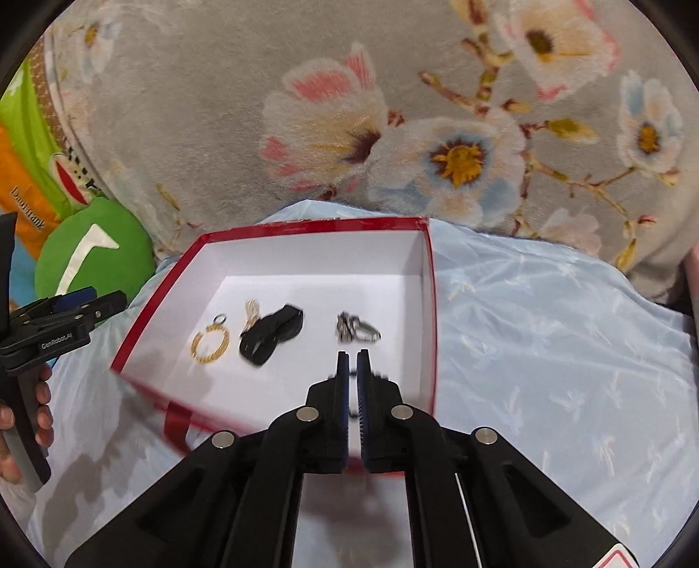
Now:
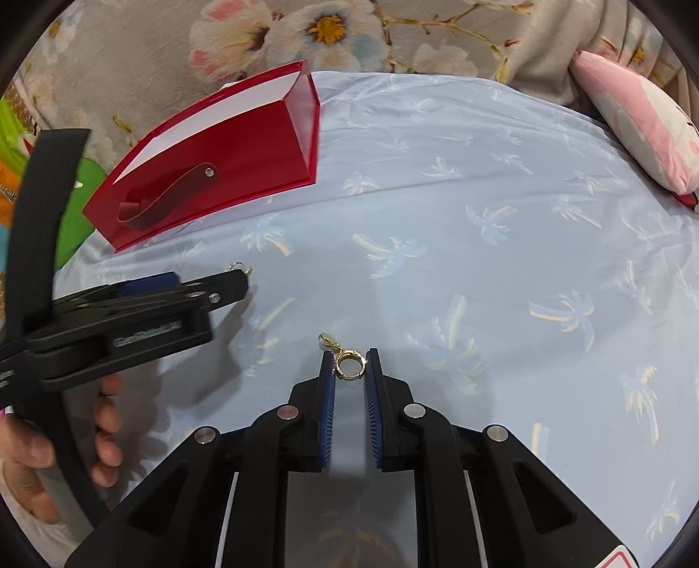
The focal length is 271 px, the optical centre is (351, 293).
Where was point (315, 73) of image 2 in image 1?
[428, 222]
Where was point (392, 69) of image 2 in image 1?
[515, 229]
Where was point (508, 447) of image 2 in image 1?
on the gripper
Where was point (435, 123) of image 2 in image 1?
[555, 366]
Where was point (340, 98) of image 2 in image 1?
[456, 278]
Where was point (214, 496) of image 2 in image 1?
on the gripper
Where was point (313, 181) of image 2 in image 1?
hidden
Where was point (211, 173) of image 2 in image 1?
hidden
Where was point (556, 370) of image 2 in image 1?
out of view
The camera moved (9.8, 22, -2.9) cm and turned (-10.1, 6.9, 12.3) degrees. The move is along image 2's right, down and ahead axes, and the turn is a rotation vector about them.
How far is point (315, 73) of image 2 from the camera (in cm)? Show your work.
In image 1: (428, 222)
Lens distortion: too large to triangulate
Depth ≈ 36.0 cm
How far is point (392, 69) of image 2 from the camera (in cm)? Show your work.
In image 1: (515, 229)
Lens distortion: too large to triangulate
Depth ≈ 37.9 cm
